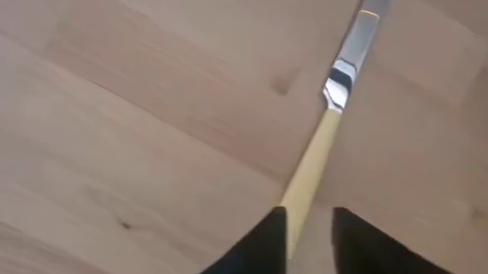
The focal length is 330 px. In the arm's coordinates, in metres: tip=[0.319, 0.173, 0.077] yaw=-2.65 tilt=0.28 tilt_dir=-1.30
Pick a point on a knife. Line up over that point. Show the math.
Knife: at (301, 191)
Going straight down, the gripper lands at: (288, 187)
Error right in the picture: about 0.006 m
Error up in the picture: about -0.002 m
Picture right, in the arm's axes = (cos(yaw), sin(yaw)) = (cos(-2.65), sin(-2.65)) = (-0.882, -0.472)
Picture up, in the arm's axes = (-sin(yaw), cos(yaw)) = (0.472, -0.882)
Move = error right * picture right + error up * picture up = 0.006 * (-0.882, -0.472) + (-0.002) * (0.472, -0.882) = (-0.006, -0.001) m
New position = tip + move = (0.319, 0.173) + (-0.006, -0.001) = (0.313, 0.172) m
Length of the move = sqrt((-0.006)^2 + (-0.001)^2) = 0.006 m
Lined up before the move (within 0.02 m)? 0.006 < 0.02, so yes
